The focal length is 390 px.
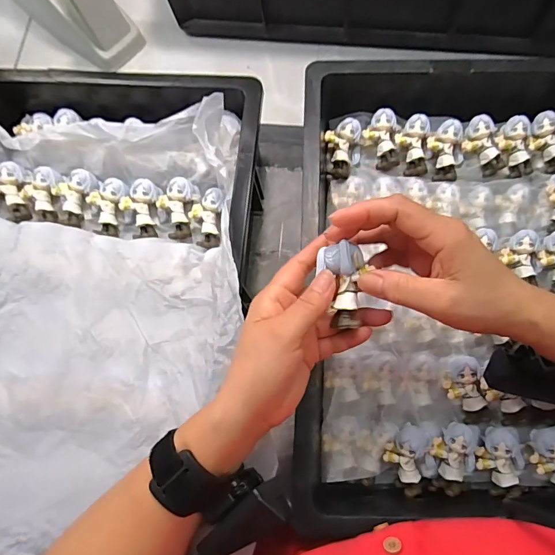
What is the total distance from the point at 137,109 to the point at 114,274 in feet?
0.642

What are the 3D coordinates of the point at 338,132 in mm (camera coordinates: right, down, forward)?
(70, -152, 437)

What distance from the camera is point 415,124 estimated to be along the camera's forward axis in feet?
1.392

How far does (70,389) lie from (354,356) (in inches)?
10.21

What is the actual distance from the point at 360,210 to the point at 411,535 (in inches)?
8.17

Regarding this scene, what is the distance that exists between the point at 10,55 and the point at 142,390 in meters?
0.487

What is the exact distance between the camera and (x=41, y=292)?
405mm

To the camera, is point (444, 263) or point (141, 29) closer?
point (444, 263)

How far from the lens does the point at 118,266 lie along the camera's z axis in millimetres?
399

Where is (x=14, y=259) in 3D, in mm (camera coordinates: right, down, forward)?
(-243, -11, 414)

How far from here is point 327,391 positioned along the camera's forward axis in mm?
359

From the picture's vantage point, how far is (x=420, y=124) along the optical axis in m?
0.422

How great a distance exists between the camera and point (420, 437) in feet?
1.048

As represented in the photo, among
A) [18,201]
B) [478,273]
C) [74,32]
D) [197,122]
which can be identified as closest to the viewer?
[478,273]

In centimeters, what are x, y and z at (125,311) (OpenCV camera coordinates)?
(-13.8, 3.7, 38.9)

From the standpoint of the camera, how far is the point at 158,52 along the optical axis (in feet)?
1.879

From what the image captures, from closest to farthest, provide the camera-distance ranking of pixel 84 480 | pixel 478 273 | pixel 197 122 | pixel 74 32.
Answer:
pixel 478 273, pixel 84 480, pixel 197 122, pixel 74 32

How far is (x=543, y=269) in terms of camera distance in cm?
36.4

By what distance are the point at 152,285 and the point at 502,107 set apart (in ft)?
1.392

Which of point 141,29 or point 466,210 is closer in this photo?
point 466,210

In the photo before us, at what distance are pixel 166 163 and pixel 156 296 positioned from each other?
143mm

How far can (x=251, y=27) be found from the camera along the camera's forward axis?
0.533 meters

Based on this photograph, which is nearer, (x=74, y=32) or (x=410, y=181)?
(x=410, y=181)
